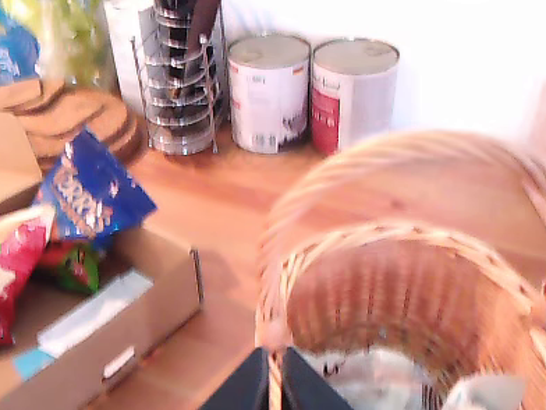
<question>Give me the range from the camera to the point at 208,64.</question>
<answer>73.8 centimeters</answer>
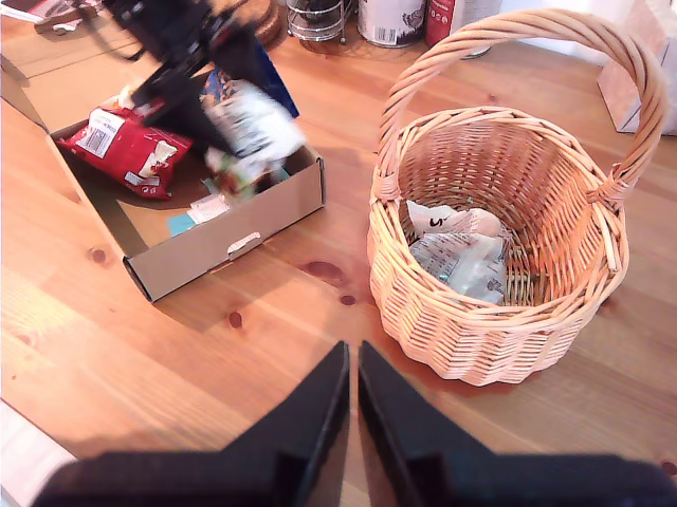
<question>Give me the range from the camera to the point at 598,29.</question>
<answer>22.0 centimeters</answer>
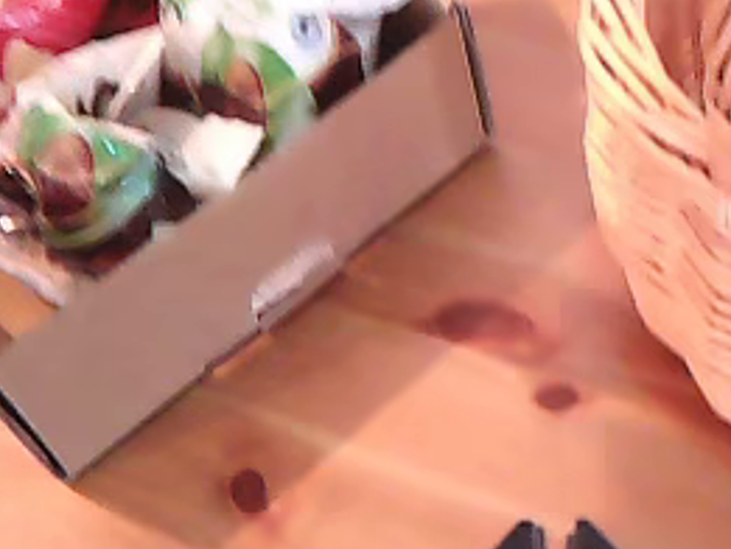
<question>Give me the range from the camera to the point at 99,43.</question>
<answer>51.1 centimeters</answer>
